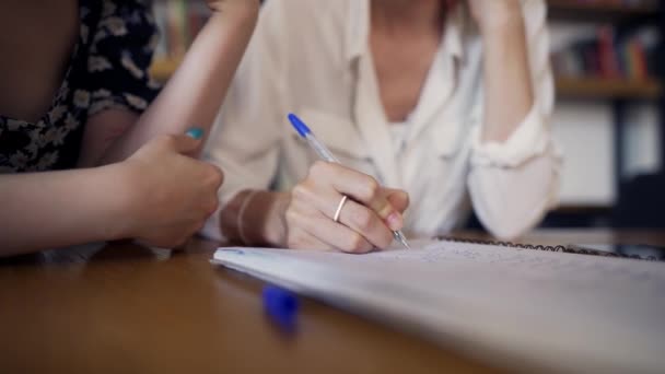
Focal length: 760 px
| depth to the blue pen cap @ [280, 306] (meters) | 0.63 |
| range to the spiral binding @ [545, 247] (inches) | 33 |
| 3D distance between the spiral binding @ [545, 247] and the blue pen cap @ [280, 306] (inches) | 14 |
